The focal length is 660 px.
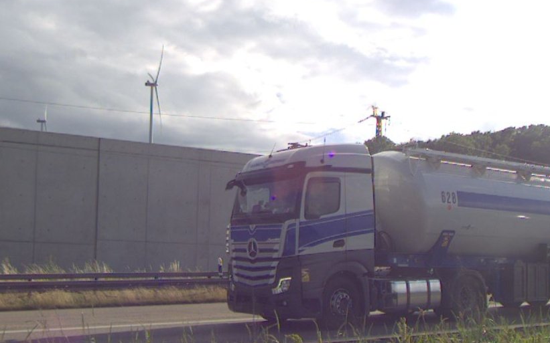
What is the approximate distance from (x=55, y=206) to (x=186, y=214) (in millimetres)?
5722

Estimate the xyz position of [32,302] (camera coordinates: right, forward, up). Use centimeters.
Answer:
(-658, 1713, -340)

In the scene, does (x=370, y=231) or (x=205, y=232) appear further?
(x=205, y=232)

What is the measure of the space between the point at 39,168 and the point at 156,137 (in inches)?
206

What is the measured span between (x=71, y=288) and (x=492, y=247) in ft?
37.8

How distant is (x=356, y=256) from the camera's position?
1370cm

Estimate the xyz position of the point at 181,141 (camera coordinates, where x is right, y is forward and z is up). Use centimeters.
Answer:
(-402, 2792, 123)

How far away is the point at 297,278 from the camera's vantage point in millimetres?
14634

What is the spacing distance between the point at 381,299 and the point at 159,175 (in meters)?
15.0

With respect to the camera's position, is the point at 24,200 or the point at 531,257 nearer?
the point at 531,257

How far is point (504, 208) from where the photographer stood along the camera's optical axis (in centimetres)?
1673

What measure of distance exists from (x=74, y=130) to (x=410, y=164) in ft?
48.6

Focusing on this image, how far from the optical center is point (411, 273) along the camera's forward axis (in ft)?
48.5

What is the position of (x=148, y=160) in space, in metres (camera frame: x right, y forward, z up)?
(-5.22, 26.86, 0.44)

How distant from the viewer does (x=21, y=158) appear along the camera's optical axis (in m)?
23.7

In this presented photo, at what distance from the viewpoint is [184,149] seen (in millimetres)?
28016

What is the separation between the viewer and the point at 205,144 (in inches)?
1127

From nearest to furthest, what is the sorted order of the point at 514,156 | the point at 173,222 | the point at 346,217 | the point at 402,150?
the point at 346,217, the point at 402,150, the point at 514,156, the point at 173,222

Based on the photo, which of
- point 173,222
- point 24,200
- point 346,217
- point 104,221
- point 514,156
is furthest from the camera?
point 173,222

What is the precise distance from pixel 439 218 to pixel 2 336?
10.3 metres

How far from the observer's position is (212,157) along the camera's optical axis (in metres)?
28.8

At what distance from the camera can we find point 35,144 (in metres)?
24.1

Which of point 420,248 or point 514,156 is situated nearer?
point 420,248
